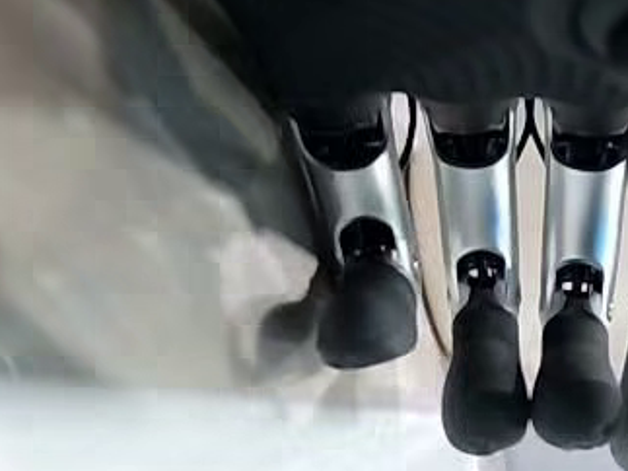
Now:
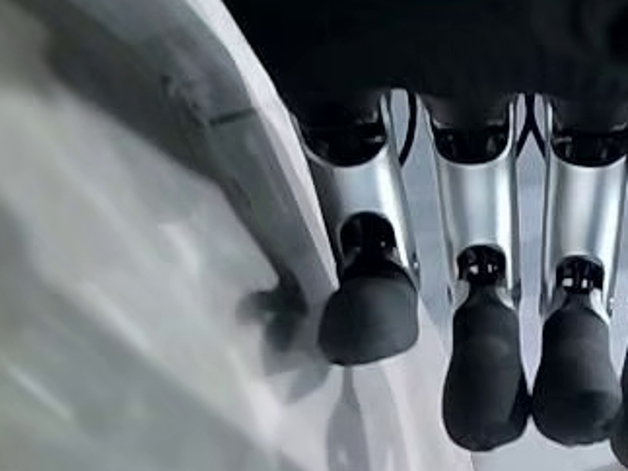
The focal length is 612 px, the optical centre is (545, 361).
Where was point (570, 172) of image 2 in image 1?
on the gripper
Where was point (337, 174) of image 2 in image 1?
on the gripper
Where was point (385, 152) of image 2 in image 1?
on the gripper
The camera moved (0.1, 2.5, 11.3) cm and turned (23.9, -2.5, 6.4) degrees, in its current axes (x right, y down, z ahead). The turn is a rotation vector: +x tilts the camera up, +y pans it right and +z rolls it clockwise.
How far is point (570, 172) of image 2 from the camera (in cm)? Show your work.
Match in image 1: it moves with the camera, so can't triangulate
Depth ~ 11.8 cm
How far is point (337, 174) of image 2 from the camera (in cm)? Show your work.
Match in image 1: it moves with the camera, so can't triangulate
Depth ~ 10.8 cm
